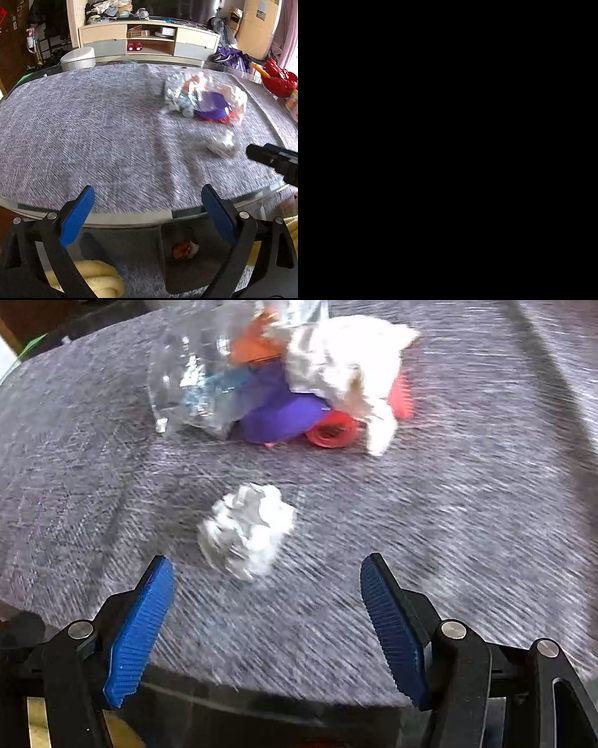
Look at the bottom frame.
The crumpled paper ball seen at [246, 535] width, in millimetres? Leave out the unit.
40
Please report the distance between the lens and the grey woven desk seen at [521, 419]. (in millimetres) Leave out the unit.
174
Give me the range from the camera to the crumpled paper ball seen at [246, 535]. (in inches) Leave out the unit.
6.3
